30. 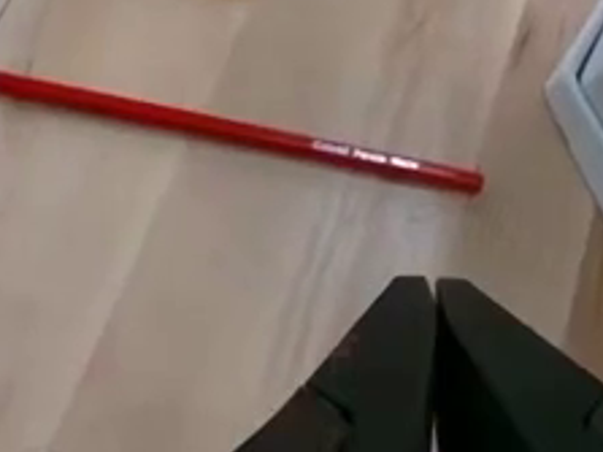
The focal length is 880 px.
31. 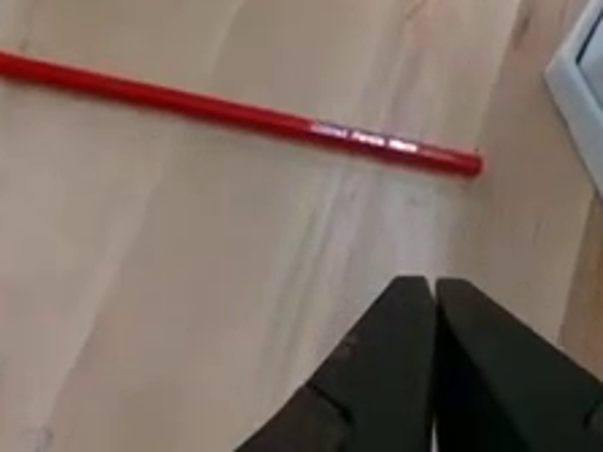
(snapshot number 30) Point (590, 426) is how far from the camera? 7 centimetres.
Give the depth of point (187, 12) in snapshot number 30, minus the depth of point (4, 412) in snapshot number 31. 5 centimetres.
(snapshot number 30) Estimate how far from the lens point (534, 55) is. 31 centimetres.
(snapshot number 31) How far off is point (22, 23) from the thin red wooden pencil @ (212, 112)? 7 centimetres.
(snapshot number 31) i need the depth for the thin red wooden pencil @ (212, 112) 28 centimetres.
